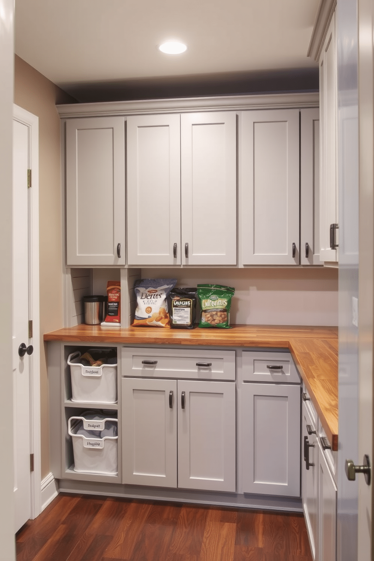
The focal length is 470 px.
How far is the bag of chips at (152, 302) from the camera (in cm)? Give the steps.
Edge pixels: (154, 278), (154, 326)
Physical size: about 32.0 cm
Size in the image = 326 - 278 = 48 px
Depth = focal length * physical size / size in the image = 470 * 32.0 / 48 = 313.3 cm
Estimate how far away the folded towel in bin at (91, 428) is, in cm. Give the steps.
Edge pixels: (69, 420), (117, 420)
Physical size: about 30.1 cm
Size in the image = 117 - 69 = 48 px
Depth = focal length * physical size / size in the image = 470 * 30.1 / 48 = 294.7 cm
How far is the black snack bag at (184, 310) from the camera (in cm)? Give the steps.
Edge pixels: (182, 288), (182, 328)
Physical size: about 26.7 cm
Size in the image = 328 - 288 = 40 px
Depth = focal length * physical size / size in the image = 470 * 26.7 / 40 = 313.7 cm
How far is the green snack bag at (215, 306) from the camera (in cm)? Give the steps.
Edge pixels: (215, 284), (215, 327)
Physical size: about 28.3 cm
Size in the image = 327 - 284 = 43 px
Depth = focal length * physical size / size in the image = 470 * 28.3 / 43 = 309.3 cm
